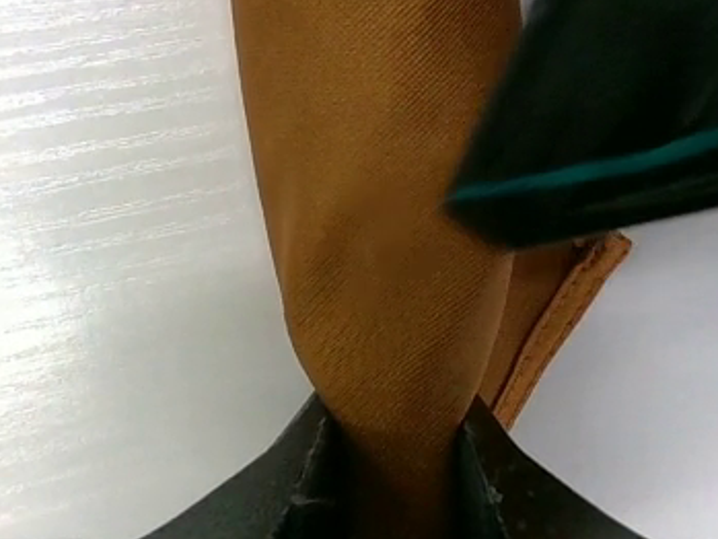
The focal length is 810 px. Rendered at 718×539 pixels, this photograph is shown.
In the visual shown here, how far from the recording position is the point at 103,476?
14.9 cm

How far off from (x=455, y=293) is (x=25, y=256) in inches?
2.91

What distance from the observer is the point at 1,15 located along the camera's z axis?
0.13 m

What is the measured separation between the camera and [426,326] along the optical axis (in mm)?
118

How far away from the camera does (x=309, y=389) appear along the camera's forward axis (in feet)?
0.51

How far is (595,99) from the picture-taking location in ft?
0.31

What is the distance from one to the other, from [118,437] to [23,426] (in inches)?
0.63

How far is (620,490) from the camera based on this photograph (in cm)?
18.0

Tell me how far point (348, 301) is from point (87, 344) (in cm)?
5.3

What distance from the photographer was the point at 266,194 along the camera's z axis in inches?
5.15

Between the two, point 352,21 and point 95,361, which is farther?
point 95,361

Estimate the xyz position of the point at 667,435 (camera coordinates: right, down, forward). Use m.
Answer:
(0.071, 0.038, 0.181)

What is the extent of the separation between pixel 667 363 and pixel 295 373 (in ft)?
0.28

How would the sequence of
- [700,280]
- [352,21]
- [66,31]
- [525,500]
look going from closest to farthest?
1. [525,500]
2. [352,21]
3. [66,31]
4. [700,280]

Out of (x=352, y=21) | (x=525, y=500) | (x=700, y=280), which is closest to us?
(x=525, y=500)

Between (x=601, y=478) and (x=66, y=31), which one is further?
(x=601, y=478)

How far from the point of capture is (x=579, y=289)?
16.2 cm

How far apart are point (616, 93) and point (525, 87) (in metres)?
0.01

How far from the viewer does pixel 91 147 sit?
0.14 metres

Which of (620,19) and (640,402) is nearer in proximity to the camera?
(620,19)

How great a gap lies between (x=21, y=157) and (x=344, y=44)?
60 mm

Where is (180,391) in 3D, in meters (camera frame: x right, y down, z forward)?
(-0.033, 0.023, 0.150)

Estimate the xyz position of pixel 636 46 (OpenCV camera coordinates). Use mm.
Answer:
(32, -25, 90)
